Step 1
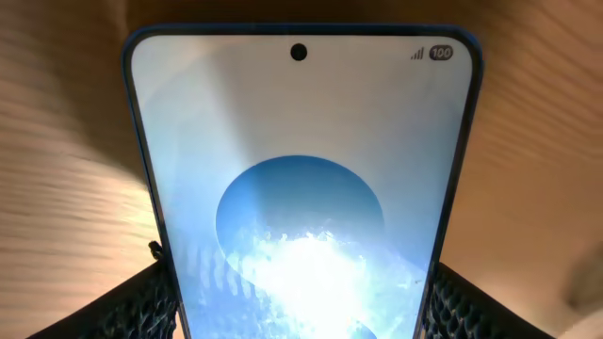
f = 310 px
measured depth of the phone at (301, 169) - 7.2 cm
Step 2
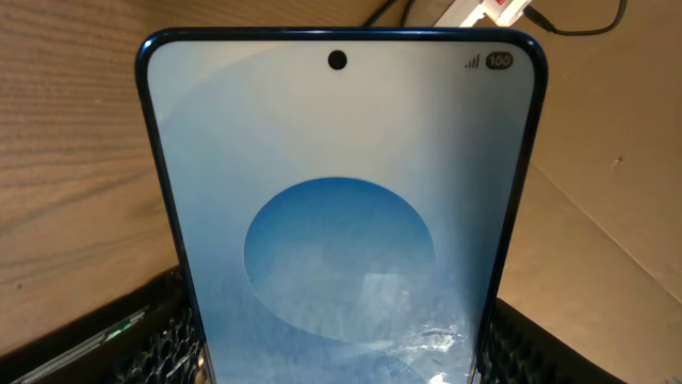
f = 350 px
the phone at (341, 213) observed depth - 7.4 cm
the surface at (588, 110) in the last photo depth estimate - 71.8 cm
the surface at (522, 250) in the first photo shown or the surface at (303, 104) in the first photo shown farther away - the surface at (522, 250) in the first photo shown
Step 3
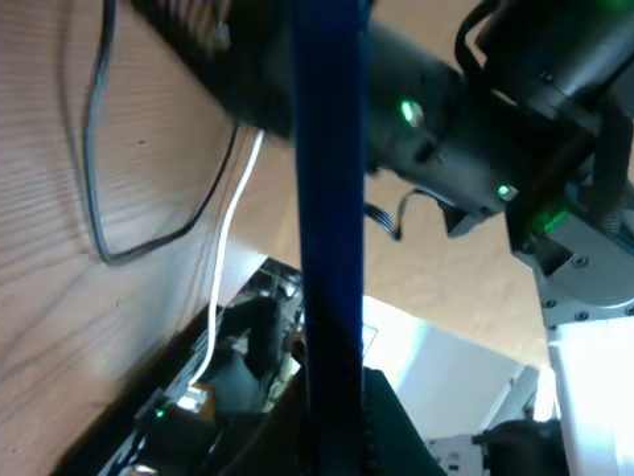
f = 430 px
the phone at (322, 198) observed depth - 6.2 cm
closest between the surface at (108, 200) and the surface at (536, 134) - the surface at (536, 134)
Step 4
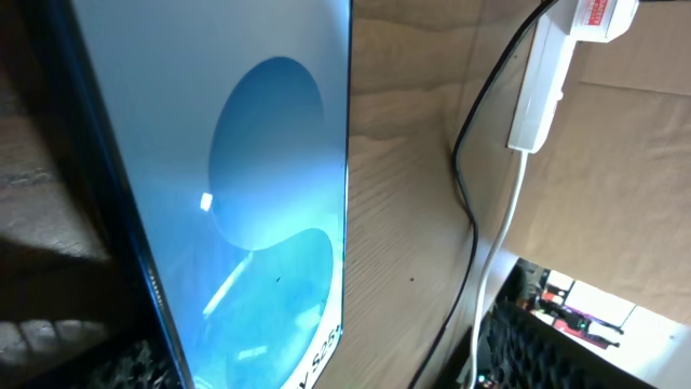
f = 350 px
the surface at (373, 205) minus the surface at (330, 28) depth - 6.6 cm
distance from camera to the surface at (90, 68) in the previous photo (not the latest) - 21.5 cm
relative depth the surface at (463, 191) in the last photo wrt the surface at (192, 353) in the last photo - 17.8 cm
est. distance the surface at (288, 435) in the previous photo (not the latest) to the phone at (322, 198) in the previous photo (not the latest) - 3.5 cm
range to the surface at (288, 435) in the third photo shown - 6.4 cm
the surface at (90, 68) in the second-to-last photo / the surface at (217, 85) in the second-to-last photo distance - 8.7 cm
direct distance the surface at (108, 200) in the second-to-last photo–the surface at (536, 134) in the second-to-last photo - 24.9 cm
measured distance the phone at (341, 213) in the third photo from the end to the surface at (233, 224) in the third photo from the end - 2.3 cm
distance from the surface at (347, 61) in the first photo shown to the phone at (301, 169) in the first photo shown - 2.6 cm
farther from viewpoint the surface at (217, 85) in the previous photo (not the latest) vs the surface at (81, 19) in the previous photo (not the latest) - the surface at (81, 19) in the previous photo (not the latest)
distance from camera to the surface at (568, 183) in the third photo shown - 18.3 cm
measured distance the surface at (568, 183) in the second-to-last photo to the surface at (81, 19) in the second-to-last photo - 23.0 cm
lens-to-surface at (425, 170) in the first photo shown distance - 7.3 cm
